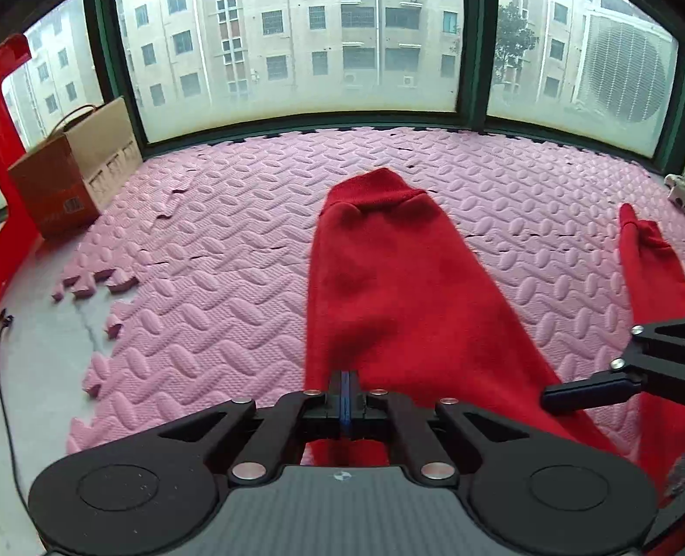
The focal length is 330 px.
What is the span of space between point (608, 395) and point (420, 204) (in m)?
0.192

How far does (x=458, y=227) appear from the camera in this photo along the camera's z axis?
0.275 metres

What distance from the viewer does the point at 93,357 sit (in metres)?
0.189

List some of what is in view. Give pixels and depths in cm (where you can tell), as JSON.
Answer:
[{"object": "cardboard box", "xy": [72, 177]}, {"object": "window", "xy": [298, 60]}, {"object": "red garment", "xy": [385, 290], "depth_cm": 20.3}]

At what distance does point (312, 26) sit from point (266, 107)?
0.162 m

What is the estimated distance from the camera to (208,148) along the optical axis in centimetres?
44.9

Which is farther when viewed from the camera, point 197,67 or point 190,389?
point 197,67

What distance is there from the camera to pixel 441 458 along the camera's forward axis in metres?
0.060

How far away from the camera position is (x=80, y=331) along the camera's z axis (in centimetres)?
21.7

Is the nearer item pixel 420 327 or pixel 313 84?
pixel 420 327

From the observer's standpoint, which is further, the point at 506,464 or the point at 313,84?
the point at 313,84

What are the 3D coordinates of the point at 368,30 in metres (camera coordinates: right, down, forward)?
(0.040, -0.391, 0.397)

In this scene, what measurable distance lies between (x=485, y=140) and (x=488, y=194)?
0.188m

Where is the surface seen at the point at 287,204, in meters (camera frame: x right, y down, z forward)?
(-0.053, -0.072, 0.308)

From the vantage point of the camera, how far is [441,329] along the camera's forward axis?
0.181m

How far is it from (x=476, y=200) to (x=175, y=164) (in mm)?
410

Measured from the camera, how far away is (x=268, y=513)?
4.5 centimetres

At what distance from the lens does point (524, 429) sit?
66 millimetres
